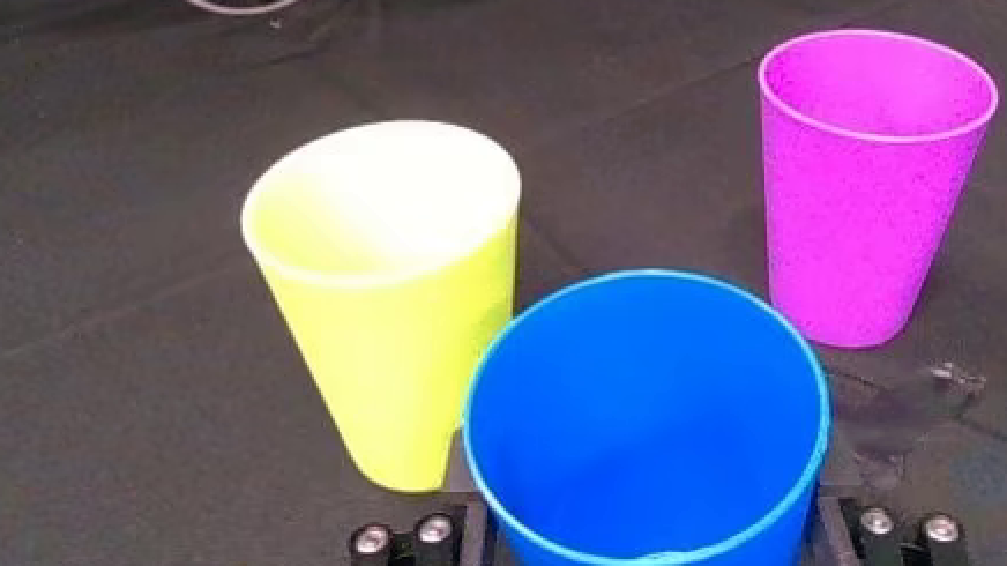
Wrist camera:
the purple cup at column 874, row 195 grip opening: 5.3 centimetres
real length of the purple cup at column 874, row 195: 9.6 centimetres
the blue cup at column 650, row 426 z-depth: 18.9 centimetres
Euclidean the yellow-green cup at column 382, row 229–the purple cup at column 874, row 195: 12.9 centimetres
the yellow-green cup at column 382, row 229 range from camera: 24.2 centimetres
